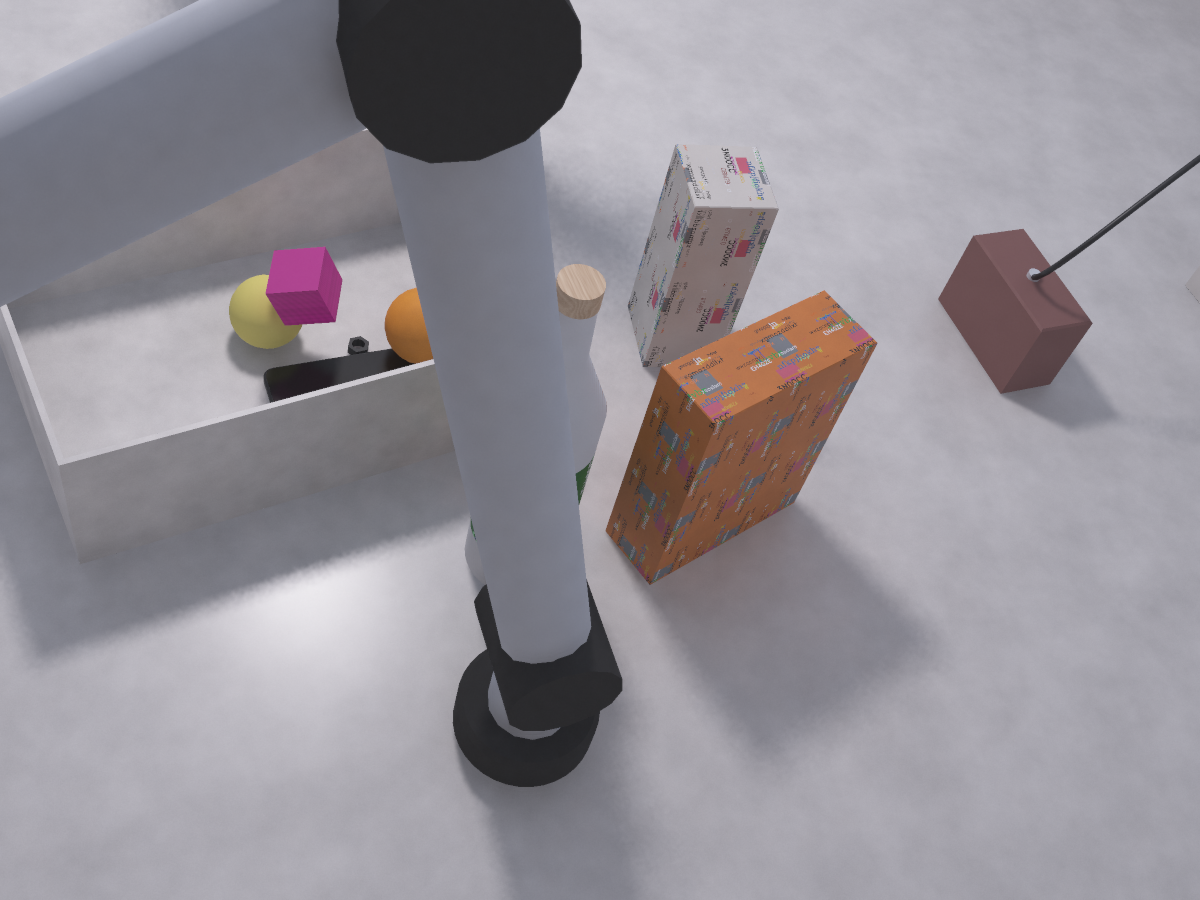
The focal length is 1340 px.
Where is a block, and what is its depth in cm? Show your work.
Location: (304, 286)
Endpoints: (301, 248), (306, 323)
Apparent size = sqrt((306 - 301)^2 + (323 - 248)^2) = 75 px
Real size: about 5.8 cm
Distance from the camera = focal length * real size / apparent size = 1340 * 5.8 / 75 = 103.6 cm
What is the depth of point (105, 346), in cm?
108.2
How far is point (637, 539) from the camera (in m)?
1.03
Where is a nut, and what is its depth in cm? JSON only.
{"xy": [358, 342], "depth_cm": 112.9}
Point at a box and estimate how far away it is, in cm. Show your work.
Location: (735, 433)
Endpoints: (616, 498), (872, 352)
Apparent size = sqrt((872 - 616)^2 + (498 - 352)^2) = 295 px
Real size: about 22.1 cm
Distance from the camera = focal length * real size / apparent size = 1340 * 22.1 / 295 = 100.4 cm
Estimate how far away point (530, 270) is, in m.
0.53
